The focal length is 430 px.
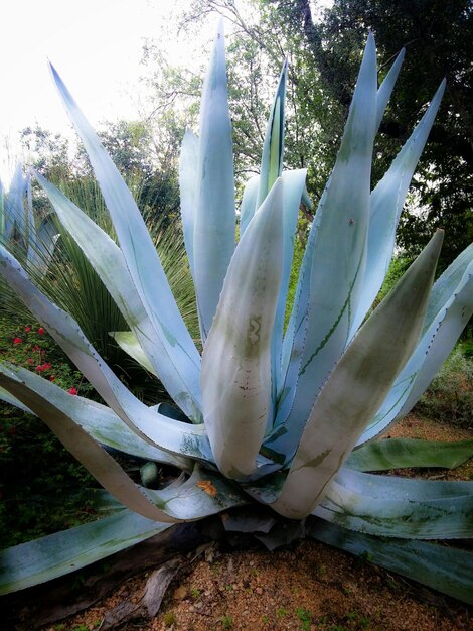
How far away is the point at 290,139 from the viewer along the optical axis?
9.16 metres

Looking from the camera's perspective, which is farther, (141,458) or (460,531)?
(141,458)

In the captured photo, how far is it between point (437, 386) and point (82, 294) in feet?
6.62

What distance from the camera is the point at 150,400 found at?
2121mm

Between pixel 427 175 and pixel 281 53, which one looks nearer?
pixel 427 175

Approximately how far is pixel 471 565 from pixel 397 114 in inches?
257

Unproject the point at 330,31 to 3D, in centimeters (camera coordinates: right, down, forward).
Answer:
(131, -396, 597)

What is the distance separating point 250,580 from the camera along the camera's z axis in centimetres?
88

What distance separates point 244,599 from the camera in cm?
83

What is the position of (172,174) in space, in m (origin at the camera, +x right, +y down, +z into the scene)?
(-0.69, -1.51, 4.61)

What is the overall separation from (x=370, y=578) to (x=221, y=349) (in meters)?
0.64

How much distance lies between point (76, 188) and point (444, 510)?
8.04ft

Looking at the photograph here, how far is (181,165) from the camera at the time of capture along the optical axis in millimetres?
1305

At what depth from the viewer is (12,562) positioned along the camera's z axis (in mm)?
809

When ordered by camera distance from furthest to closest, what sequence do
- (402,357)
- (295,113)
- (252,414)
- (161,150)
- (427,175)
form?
(161,150) → (295,113) → (427,175) → (252,414) → (402,357)

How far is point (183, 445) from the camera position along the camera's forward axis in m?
0.95

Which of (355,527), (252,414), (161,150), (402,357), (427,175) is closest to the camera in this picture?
(402,357)

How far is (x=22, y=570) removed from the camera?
2.63ft

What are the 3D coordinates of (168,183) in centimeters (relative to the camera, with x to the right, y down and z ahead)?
(-79, -152, 494)

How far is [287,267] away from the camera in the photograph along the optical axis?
3.43 feet

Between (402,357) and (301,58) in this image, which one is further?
(301,58)

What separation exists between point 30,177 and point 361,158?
9.77ft

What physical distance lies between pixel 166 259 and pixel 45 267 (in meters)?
0.75
